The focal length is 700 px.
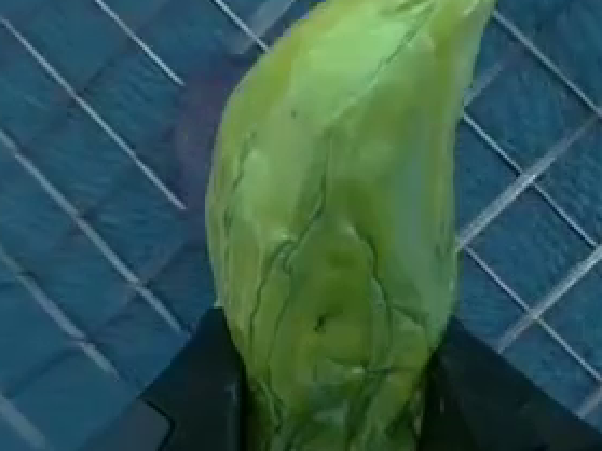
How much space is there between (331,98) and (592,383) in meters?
0.163

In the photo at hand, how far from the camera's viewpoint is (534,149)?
0.672 feet

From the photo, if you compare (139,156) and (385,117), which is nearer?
(385,117)

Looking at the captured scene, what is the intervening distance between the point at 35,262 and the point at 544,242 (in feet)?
0.498

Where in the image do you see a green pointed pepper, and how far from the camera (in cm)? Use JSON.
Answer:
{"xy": [344, 253], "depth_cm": 7.6}

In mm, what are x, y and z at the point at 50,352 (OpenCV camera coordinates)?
(-79, 40, 213)

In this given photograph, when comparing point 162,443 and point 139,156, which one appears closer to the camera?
point 162,443

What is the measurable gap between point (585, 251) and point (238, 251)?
15.2 centimetres

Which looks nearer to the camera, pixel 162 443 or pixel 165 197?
pixel 162 443

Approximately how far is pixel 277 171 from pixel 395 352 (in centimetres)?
2.7

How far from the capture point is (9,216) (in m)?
0.213

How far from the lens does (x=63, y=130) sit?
0.212 metres

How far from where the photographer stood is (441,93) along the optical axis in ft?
0.254

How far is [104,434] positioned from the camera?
65mm

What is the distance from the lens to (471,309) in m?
0.206

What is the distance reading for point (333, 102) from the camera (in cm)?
7.4

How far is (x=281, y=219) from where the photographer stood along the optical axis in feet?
0.247

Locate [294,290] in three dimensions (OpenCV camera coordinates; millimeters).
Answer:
(-1, 7, 77)
